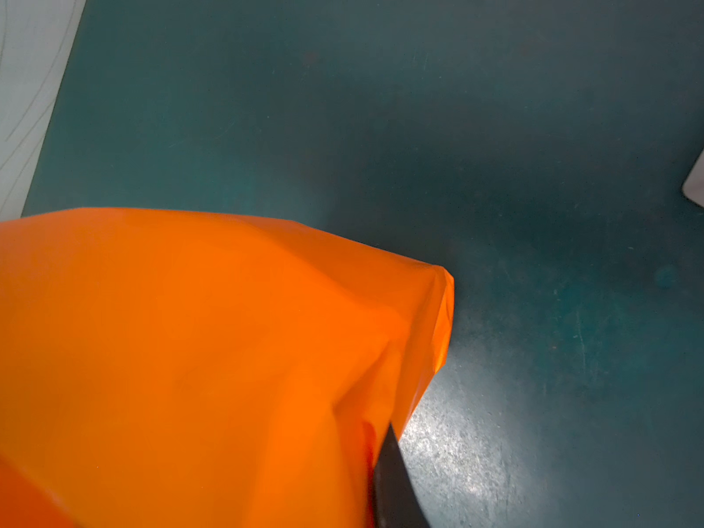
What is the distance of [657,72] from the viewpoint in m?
0.204

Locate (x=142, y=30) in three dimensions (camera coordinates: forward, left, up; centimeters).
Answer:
(40.9, 28.9, 30.0)

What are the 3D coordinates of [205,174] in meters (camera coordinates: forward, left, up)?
(0.349, 0.171, 0.098)

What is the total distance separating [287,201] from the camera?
30.6cm

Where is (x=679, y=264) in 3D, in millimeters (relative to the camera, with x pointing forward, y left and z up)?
(194, -222, -1)

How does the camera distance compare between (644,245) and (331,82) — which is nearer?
(644,245)

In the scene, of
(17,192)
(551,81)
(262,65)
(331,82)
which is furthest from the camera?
(17,192)

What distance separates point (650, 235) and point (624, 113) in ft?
0.281

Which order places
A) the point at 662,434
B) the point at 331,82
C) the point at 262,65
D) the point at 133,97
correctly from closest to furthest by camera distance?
the point at 662,434, the point at 331,82, the point at 262,65, the point at 133,97

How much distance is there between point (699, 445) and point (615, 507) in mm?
64

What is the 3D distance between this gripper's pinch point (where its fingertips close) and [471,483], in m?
0.194

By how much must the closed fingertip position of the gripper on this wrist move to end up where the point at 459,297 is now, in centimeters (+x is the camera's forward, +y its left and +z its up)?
(14.5, -8.5, 2.3)

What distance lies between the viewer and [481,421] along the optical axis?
0.230 m

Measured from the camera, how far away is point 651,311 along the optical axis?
19.8 cm

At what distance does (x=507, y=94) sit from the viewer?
0.782ft

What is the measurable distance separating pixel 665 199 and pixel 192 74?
19.00 inches

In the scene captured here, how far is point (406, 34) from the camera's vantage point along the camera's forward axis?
27.2cm

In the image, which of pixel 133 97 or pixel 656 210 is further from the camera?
pixel 133 97

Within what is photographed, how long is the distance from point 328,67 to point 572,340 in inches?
12.38

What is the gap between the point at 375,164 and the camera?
0.902ft

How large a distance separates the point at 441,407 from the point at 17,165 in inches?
26.19

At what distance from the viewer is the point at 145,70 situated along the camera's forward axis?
0.400 m

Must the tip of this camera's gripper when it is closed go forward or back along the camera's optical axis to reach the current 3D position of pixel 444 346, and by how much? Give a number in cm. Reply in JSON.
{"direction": "forward", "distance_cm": 14.2}

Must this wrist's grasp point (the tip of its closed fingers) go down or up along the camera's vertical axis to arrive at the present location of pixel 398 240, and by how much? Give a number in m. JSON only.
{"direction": "up", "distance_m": 0.069}

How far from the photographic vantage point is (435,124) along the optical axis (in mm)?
257

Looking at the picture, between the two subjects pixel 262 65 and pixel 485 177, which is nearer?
pixel 485 177

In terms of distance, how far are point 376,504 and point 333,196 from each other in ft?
0.819
